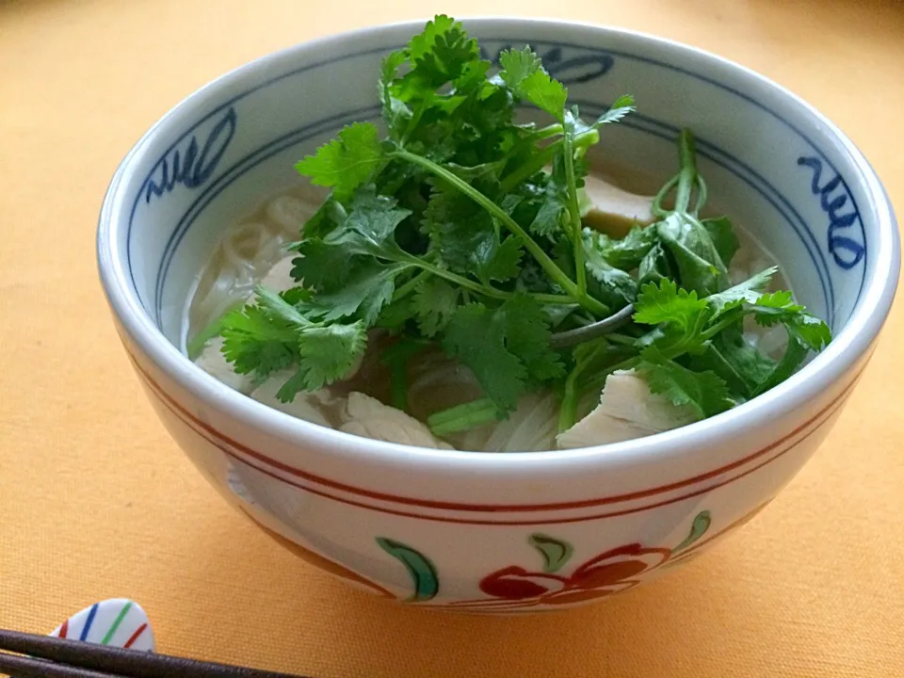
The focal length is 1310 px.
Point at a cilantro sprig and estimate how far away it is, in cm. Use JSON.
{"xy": [507, 255], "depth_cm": 26.8}
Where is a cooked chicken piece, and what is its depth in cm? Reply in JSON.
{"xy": [625, 413], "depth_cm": 25.4}
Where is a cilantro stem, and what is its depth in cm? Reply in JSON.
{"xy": [512, 228], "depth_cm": 27.2}
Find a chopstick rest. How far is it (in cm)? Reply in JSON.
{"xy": [110, 625], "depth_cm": 28.2}
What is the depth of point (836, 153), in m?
0.289
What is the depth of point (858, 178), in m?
0.280
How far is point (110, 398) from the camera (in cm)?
35.1
